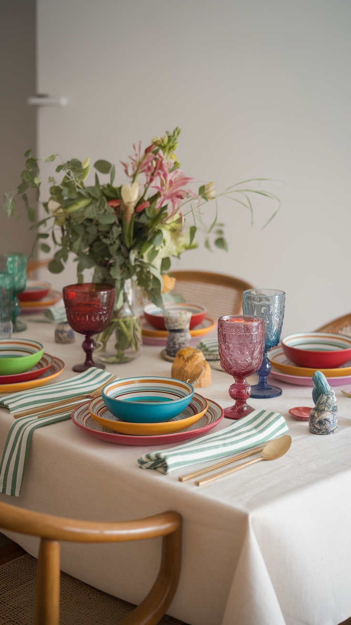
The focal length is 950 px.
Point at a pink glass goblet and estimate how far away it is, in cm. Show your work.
Position in the image: (241, 356)
Edges: (238, 418), (241, 315)
Size in pixels = sqrt((241 - 238)^2 + (418 - 315)^2) = 103 px
Physical size: about 16.9 cm
Depth = focal length * physical size / size in pixels = 950 * 16.9 / 103 = 155.9 cm
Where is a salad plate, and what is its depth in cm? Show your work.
Position in the image: (143, 440)
Edges: (76, 424), (221, 420)
Size in pixels = sqrt((221 - 76)^2 + (424 - 420)^2) = 145 px
Physical size: about 22.9 cm
Depth = focal length * physical size / size in pixels = 950 * 22.9 / 145 = 150.0 cm
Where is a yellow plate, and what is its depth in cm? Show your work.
Position in the image: (149, 428)
Edges: (96, 420), (202, 416)
Size in pixels = sqrt((202 - 96)^2 + (420 - 416)^2) = 106 px
Physical size: about 16.6 cm
Depth = focal length * physical size / size in pixels = 950 * 16.6 / 106 = 148.8 cm
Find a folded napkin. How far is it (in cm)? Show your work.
Position in the image: (219, 442)
Edges: (140, 468), (285, 421)
Size in pixels = sqrt((285 - 140)^2 + (468 - 421)^2) = 152 px
Physical size: about 23.0 cm
Depth = focal length * physical size / size in pixels = 950 * 23.0 / 152 = 143.8 cm
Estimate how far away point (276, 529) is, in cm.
126.8
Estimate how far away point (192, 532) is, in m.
1.296
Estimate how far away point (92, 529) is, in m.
1.221
